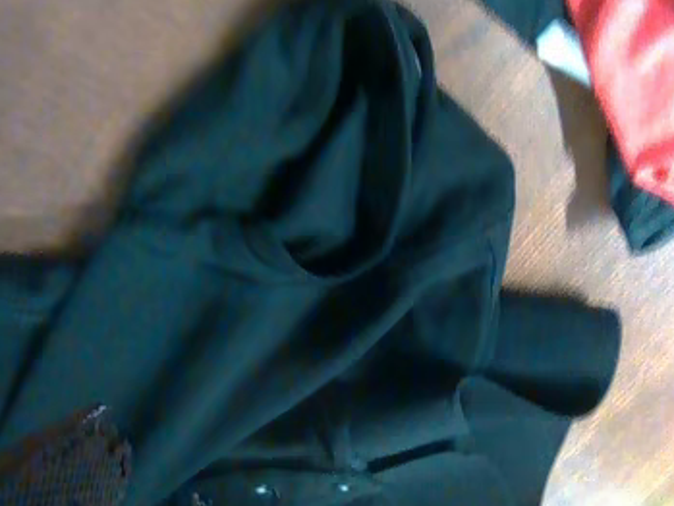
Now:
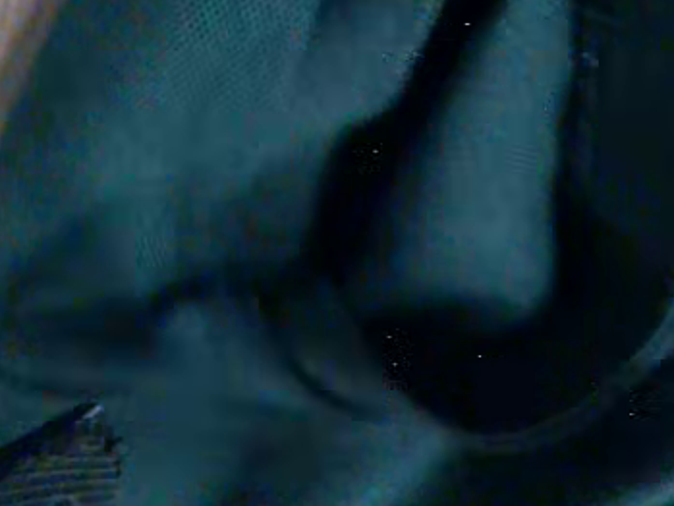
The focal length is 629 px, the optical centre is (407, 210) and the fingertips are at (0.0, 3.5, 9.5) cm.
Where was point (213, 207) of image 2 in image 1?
[226, 180]
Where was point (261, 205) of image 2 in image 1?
[244, 183]
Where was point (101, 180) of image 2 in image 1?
[185, 163]
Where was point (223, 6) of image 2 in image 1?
[250, 109]
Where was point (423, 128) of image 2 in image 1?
[314, 168]
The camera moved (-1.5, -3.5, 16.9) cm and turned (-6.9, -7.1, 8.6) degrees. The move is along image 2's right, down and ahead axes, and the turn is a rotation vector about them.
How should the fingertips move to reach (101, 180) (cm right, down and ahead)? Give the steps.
Match in image 1: (185, 163)
Lens distortion: small
Corrected for the turn = (185, 163) rotated by (6.9, 7.1, -8.6) degrees = (257, 117)
Disparity in x = 257 - 101 = 156 px
Pixels from centre = 257 - 407 = -150 px
Depth = (focal length * move right - pixels from centre * move ahead) / disparity = (629 * (-1.5) - (-150) * 16.9) / 156 = (-943.5 - (-2535)) / 156 = 1591.5 / 156 = 10.2 cm
Right of the camera = (x - centre x) * depth / focal length = (101 - 407) * 10.2 / 629 = -5.0 cm
Down from the camera = (y - centre y) * depth / focal length = (180 - 210) * 10.2 / 629 = -0.5 cm
From the fingertips = (right, down, depth) - fingertips = (-5.0, -0.5, 10.2) - (0.0, 3.5, 9.5) = (-5.0, -4.0, 0.7) cm
Between the fingers? no
